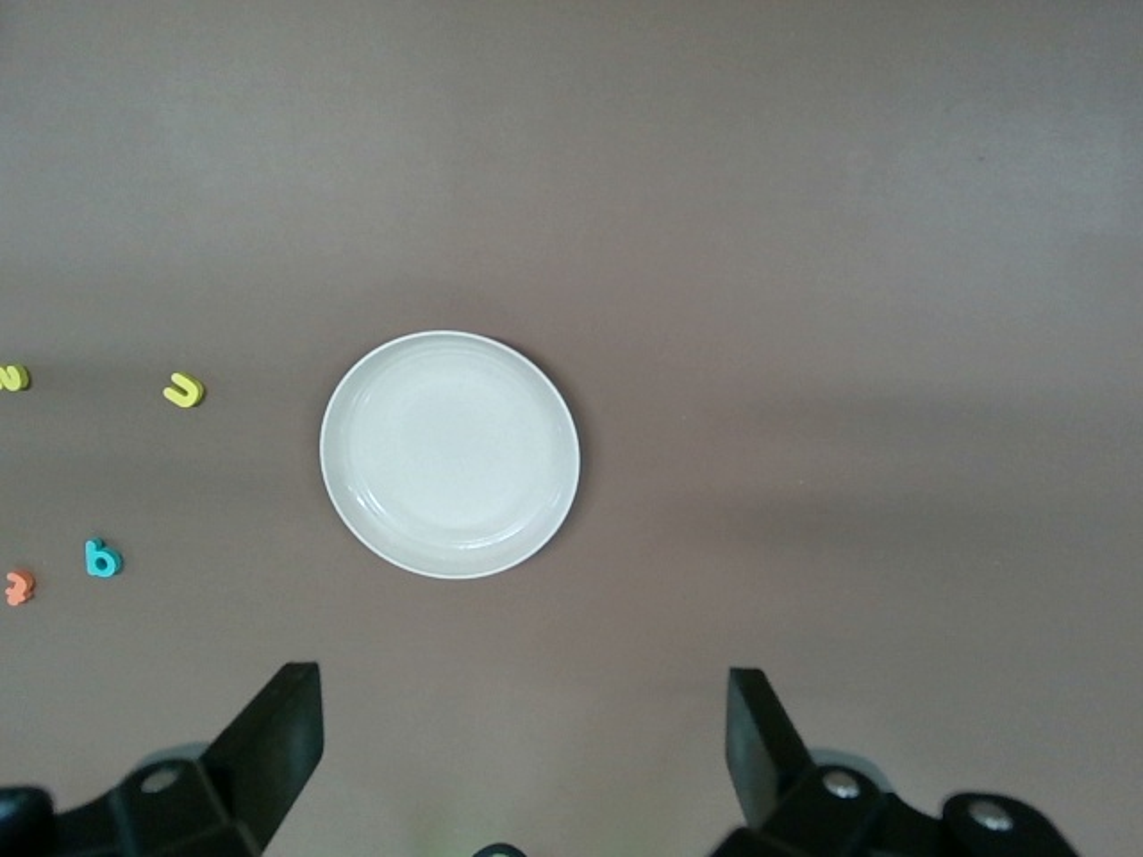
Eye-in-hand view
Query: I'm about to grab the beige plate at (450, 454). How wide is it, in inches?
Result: The span of the beige plate at (450, 454) from edge to edge is 7.9 in.
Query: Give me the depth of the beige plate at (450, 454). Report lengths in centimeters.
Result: In camera coordinates, the beige plate at (450, 454) has a depth of 55.0 cm.
